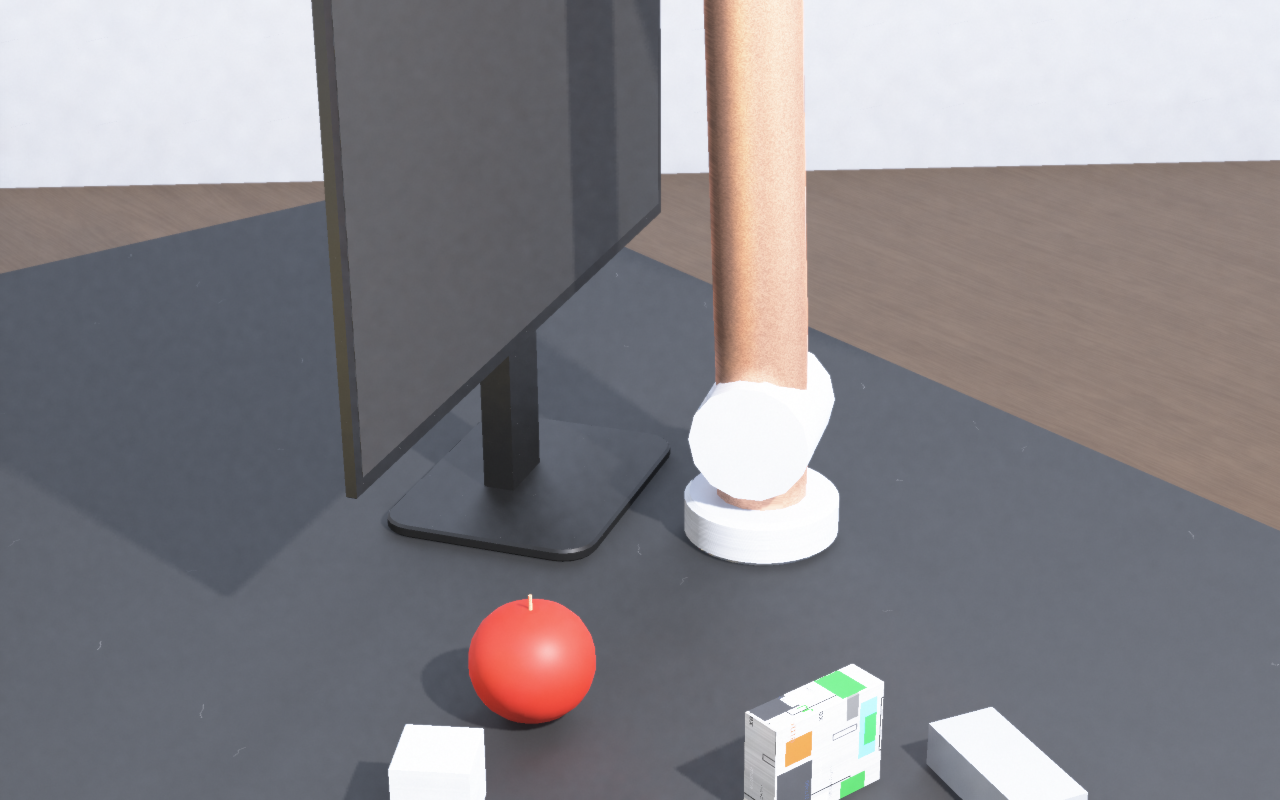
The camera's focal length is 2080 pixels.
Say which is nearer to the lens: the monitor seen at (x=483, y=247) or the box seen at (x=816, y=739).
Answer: the box
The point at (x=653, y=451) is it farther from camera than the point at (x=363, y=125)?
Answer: yes
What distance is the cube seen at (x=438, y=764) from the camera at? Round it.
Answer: 121 centimeters
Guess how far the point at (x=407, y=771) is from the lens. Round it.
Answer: 121 centimeters
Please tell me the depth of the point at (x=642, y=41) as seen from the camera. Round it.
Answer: 175 centimeters
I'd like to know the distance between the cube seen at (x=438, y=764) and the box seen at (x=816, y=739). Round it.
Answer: 22 centimeters
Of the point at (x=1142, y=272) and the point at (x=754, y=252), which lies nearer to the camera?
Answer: the point at (x=754, y=252)
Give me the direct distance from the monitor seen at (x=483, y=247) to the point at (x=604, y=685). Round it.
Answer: 33 centimeters
